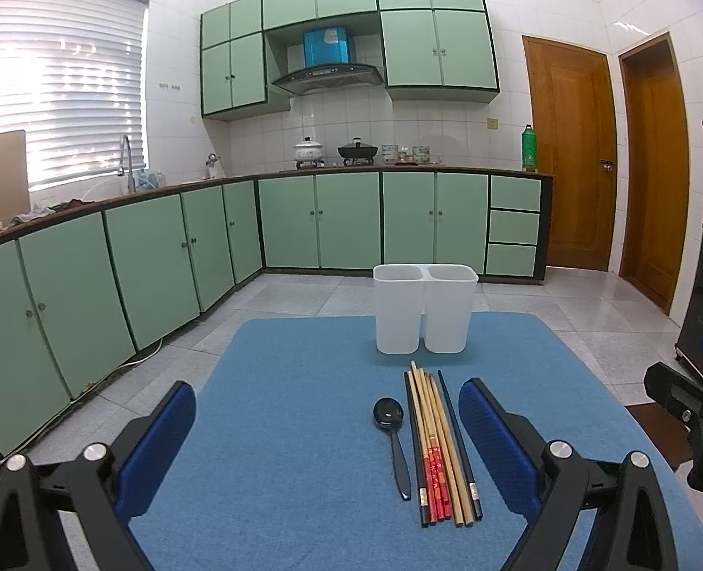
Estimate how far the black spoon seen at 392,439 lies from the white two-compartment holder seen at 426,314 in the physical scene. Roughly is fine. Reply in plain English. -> Close to 8 inches.
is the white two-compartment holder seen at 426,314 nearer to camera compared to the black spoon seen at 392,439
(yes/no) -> No.
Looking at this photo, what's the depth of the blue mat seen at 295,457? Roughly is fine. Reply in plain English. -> Looks like 12 inches.
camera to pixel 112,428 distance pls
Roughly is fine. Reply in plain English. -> That's 35 inches.
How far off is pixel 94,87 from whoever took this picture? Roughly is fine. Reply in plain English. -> Approximately 49 inches.
